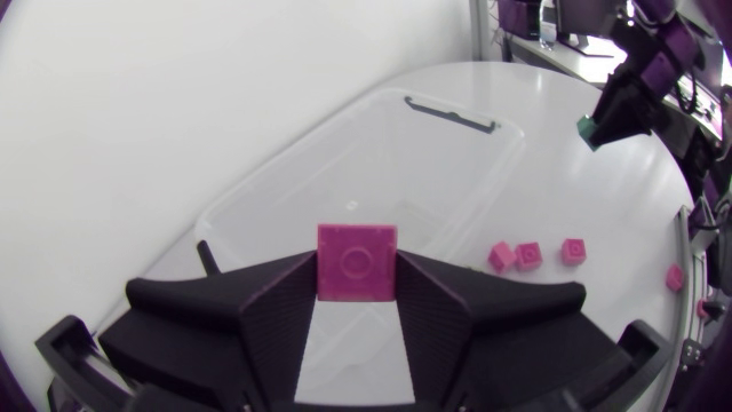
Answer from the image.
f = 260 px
nearer item, pixel x=453, y=283 vs pixel x=566, y=206: Pixel x=453, y=283
deeper object, the container at x=458, y=150 vs pixel x=355, y=292: The container at x=458, y=150
pixel x=463, y=34 z-depth: 43.8 inches
pixel x=398, y=81 depth: 29.4 inches
nearest to cam (pixel x=400, y=31|pixel x=435, y=58): Pixel x=400, y=31
real distance the container at x=458, y=150 to pixel x=453, y=283: 10.5 inches
estimated 3D distance, pixel x=400, y=31 to pixel x=566, y=206: 29.2 inches
